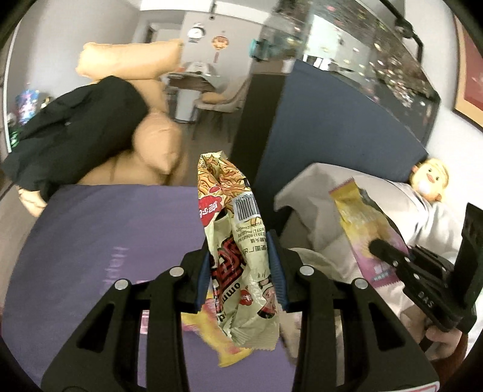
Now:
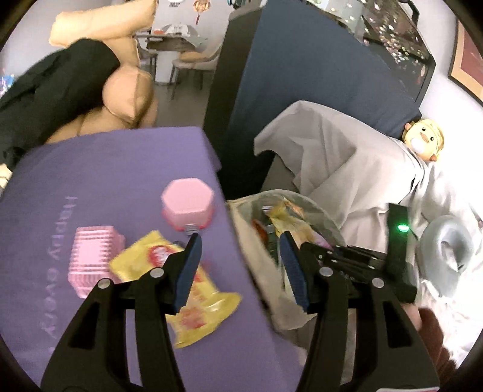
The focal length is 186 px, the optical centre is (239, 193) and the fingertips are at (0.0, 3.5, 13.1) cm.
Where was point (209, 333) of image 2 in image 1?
[244, 356]
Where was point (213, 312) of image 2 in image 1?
[246, 338]
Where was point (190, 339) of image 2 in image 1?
[230, 361]
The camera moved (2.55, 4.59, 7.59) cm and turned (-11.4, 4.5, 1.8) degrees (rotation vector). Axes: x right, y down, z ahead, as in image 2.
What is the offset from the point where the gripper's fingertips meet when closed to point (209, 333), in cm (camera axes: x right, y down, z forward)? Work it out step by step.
In image 1: (244, 356)
Lens distortion: too large to triangulate
Depth ~ 12.8 cm
Right of the camera ~ -2.7 cm
Down from the camera ~ 12.4 cm
From the fingertips = (right, down, depth) - fingertips = (-2.7, 12.4, 12.8) - (0.0, 3.5, 13.1) = (-2.7, 8.9, -0.3) cm
Between the fingers? no
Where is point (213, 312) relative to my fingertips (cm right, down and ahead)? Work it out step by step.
In image 1: (246, 338)
Lens distortion: too large to triangulate
Depth ~ 13.9 cm
Right of the camera ~ -2.3 cm
Down from the camera ~ 10.7 cm
From the fingertips = (right, down, depth) - fingertips = (-2.3, 10.7, 13.9) - (0.0, 3.5, 13.1) = (-2.3, 7.2, 0.8) cm
Between the fingers? no
